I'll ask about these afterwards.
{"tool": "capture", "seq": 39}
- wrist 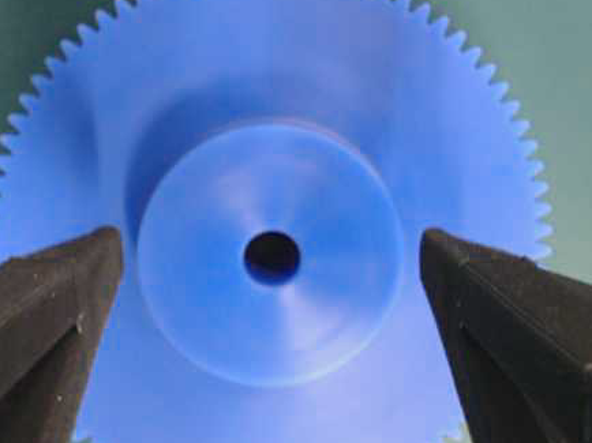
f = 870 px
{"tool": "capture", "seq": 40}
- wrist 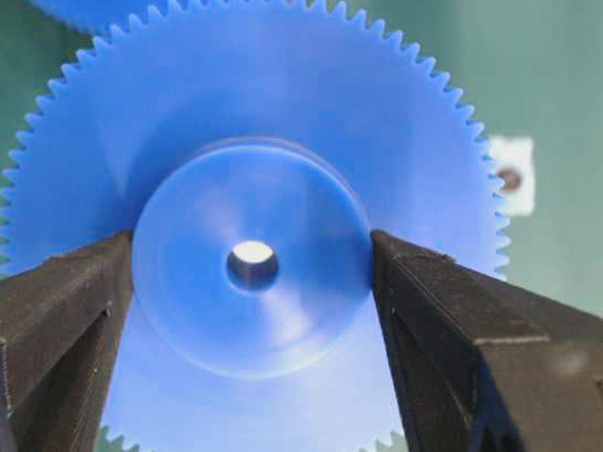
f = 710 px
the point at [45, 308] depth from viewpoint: 4 inches.
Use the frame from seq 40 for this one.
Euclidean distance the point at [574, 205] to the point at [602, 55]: 2 inches.
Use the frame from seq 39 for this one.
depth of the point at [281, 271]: 7 inches.
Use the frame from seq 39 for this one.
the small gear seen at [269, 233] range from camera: 7 inches.
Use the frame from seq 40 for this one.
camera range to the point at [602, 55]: 10 inches.
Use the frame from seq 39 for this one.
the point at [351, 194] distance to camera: 7 inches.
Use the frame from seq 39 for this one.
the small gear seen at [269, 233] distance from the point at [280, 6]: 2 inches.
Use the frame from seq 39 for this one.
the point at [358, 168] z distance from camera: 7 inches.
